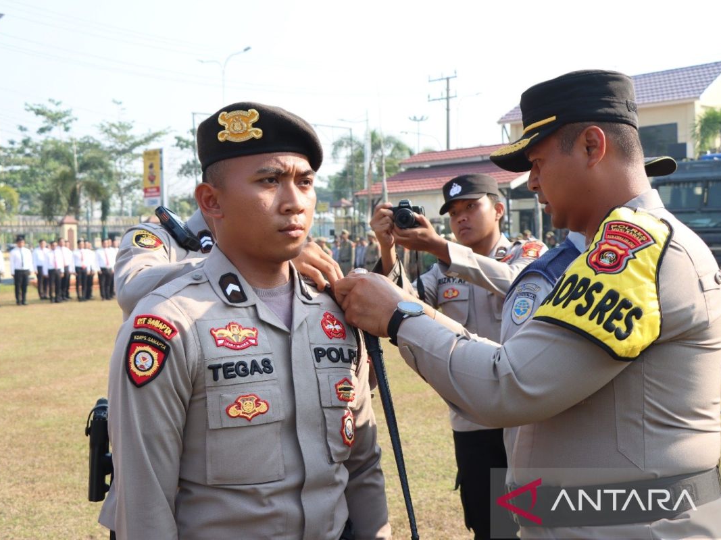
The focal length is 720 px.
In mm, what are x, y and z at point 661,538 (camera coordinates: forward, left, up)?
(1797, -752, -672)

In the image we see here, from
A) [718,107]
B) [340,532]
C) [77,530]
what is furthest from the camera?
[718,107]

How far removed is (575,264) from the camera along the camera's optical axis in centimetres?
188

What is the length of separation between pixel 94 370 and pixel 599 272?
9396mm

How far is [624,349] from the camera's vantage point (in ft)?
5.69

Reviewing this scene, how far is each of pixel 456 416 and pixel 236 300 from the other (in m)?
2.10

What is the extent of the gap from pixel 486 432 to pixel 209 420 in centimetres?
220

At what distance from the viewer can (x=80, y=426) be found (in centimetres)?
705

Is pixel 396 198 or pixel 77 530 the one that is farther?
pixel 396 198

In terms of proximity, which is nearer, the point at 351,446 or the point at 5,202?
the point at 351,446

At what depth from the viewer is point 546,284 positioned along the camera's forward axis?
2330 millimetres

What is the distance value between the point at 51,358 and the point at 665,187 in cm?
1001

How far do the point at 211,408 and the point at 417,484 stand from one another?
358 centimetres

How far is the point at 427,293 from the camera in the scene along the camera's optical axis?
14.9 feet

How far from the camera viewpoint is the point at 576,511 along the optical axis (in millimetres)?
1904

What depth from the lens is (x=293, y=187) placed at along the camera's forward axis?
217 centimetres

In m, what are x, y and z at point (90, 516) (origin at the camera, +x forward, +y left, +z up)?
(4.79, 1.79, -1.63)

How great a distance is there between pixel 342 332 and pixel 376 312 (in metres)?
0.14

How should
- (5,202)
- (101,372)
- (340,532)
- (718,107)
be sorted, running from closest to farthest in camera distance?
(340,532), (101,372), (718,107), (5,202)

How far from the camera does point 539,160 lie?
2154 mm

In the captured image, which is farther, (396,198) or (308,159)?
(396,198)

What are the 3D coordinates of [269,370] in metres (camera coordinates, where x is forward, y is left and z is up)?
(2.02, 0.25, -0.28)

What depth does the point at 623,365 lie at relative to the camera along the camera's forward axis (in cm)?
179
